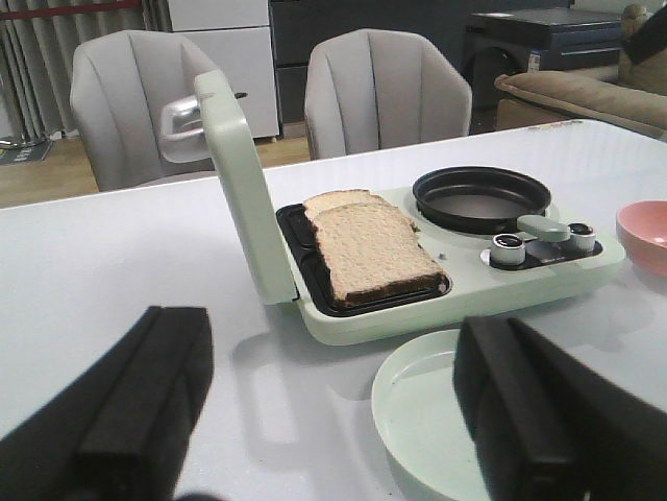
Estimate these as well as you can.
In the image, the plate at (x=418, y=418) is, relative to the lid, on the right.
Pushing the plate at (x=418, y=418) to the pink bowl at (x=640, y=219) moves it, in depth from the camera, farther
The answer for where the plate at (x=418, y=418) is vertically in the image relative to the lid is down.
